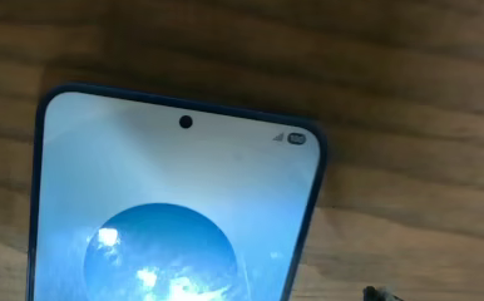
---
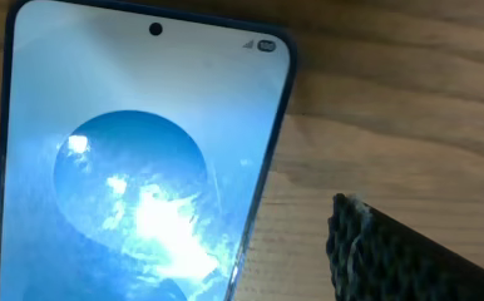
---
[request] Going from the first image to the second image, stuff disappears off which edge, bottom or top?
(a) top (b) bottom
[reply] a
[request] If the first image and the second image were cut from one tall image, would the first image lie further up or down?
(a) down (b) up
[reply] b
